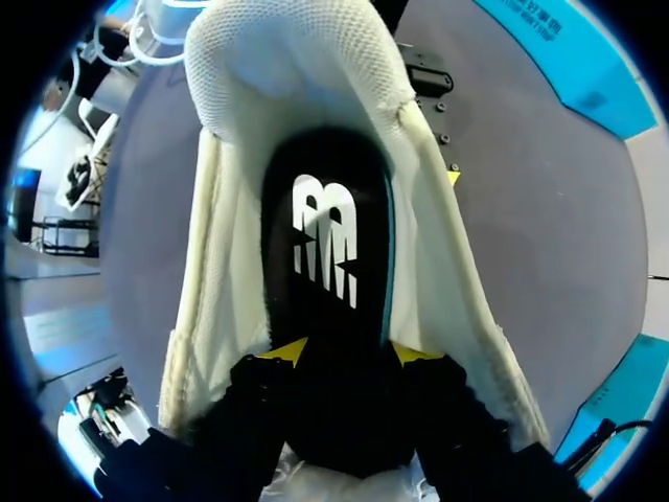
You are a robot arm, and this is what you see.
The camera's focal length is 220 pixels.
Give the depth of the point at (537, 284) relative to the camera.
About 12.4 centimeters
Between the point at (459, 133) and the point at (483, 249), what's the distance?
About 8.6 centimeters
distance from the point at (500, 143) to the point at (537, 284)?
About 11.5 centimeters
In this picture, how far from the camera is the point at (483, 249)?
About 12.8 centimeters
